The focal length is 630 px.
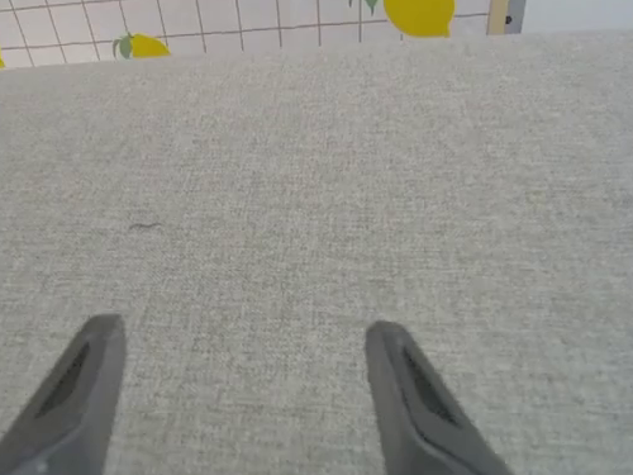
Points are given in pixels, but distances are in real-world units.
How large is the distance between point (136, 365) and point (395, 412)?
0.070 metres

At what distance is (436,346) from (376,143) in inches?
3.57

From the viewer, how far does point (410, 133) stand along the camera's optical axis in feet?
0.714

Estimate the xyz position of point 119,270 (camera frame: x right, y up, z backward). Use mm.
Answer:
(-53, -9, -164)

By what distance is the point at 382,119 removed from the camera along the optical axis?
0.745 feet

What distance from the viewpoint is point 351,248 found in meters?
0.168

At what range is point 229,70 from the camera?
10.80 inches

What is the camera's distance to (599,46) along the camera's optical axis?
26.9 cm

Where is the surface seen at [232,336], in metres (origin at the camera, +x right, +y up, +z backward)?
(-0.020, -0.023, -0.145)

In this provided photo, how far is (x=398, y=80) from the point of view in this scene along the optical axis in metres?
0.253

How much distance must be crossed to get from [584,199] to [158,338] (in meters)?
0.120

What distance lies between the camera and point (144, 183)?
20.0cm

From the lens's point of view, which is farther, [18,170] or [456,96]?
[456,96]

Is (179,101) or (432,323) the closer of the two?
(432,323)

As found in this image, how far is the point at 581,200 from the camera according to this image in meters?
0.182

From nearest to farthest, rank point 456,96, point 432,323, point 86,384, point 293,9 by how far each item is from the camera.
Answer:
point 86,384 < point 432,323 < point 456,96 < point 293,9

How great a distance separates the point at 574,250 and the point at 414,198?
0.142ft

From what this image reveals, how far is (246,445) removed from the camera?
122 mm

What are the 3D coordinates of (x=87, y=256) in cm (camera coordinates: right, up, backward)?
(-6.4, -0.5, -17.0)

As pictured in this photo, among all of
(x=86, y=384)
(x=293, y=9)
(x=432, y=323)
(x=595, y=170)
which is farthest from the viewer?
(x=293, y=9)

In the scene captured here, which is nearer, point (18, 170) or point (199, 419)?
point (199, 419)

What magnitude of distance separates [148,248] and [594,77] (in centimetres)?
17.5

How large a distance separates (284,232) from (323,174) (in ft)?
0.102
